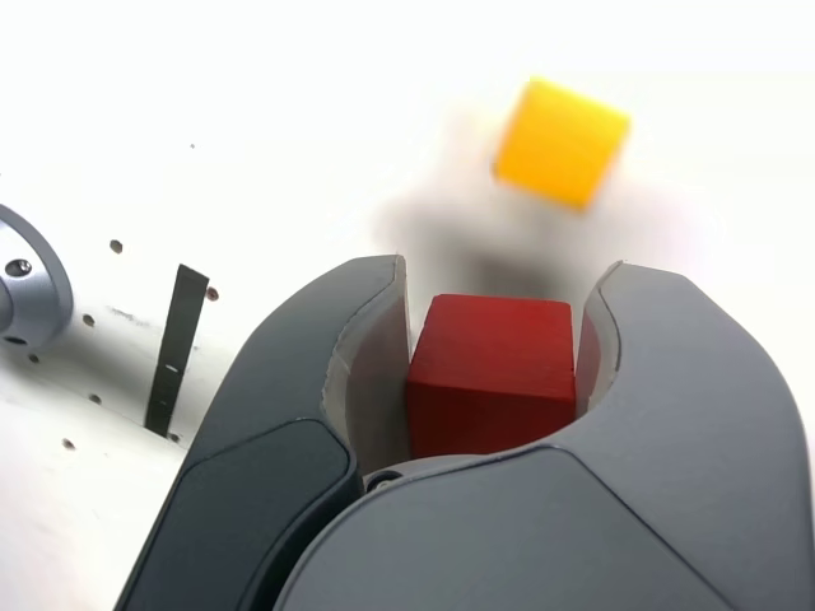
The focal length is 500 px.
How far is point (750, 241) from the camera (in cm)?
22.6
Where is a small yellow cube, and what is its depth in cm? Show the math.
Position in the image: (562, 143)
Edges: (509, 125), (608, 165)
Size in pixels = sqrt((608 - 509)^2 + (165 - 125)^2) = 107 px
True size: about 4.1 cm
Distance from the camera = focal length * true size / size in pixels = 500 * 4.1 / 107 = 19.2 cm
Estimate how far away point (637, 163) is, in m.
0.221
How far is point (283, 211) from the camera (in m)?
0.266
